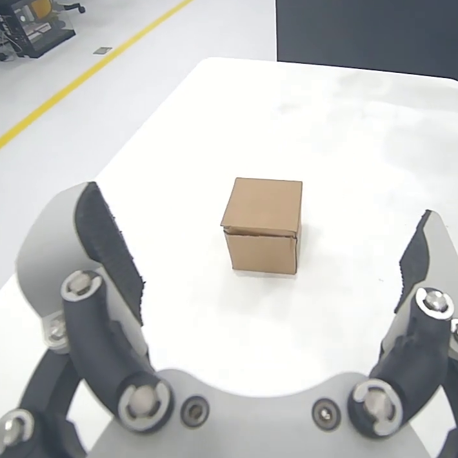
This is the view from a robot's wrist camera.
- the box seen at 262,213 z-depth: 33.3 centimetres
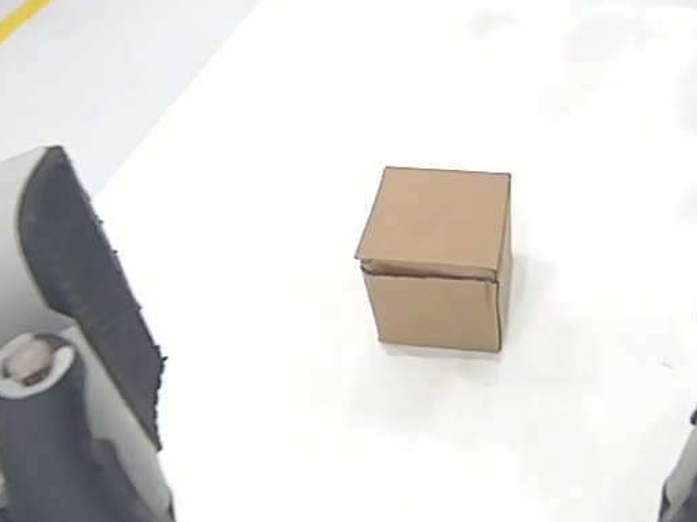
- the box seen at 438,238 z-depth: 37.2 centimetres
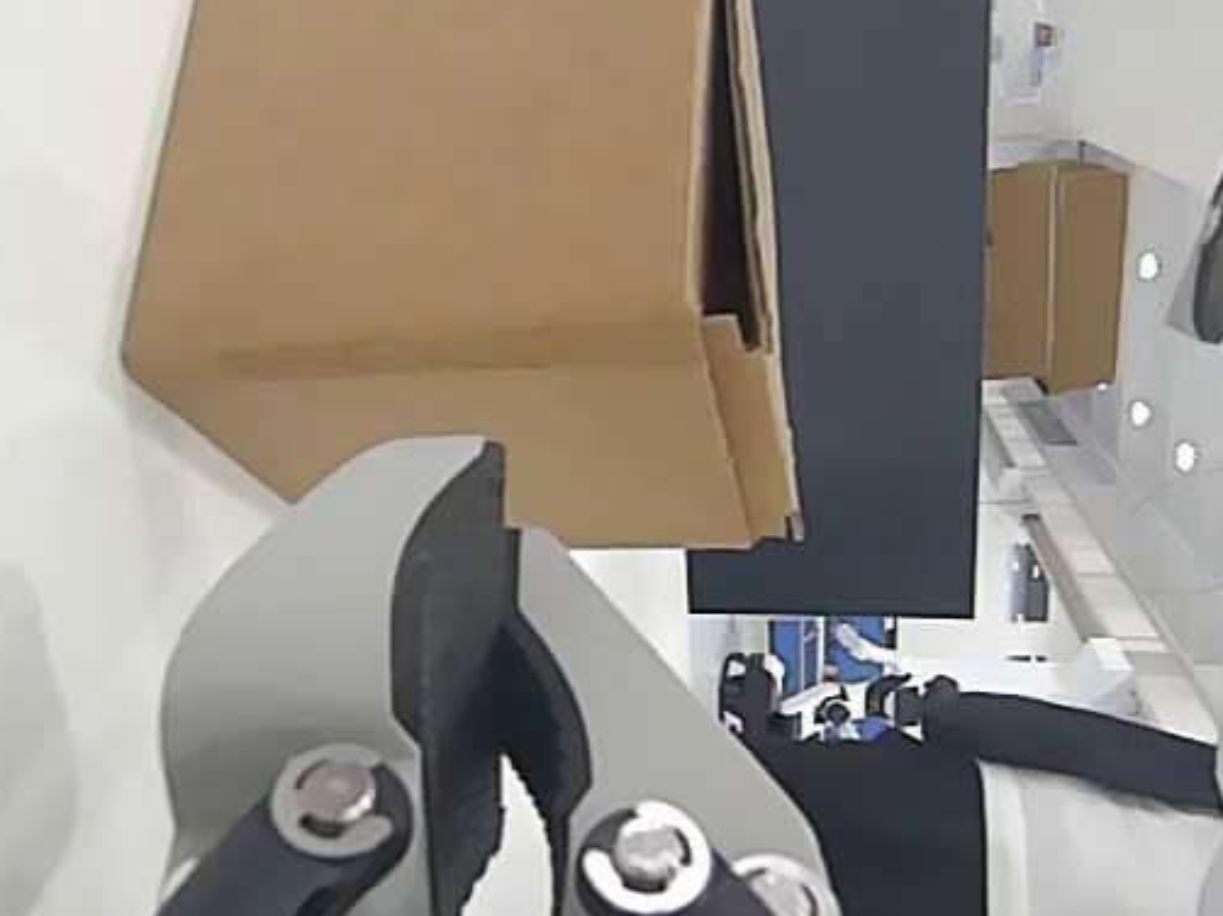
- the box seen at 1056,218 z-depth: 112.6 centimetres
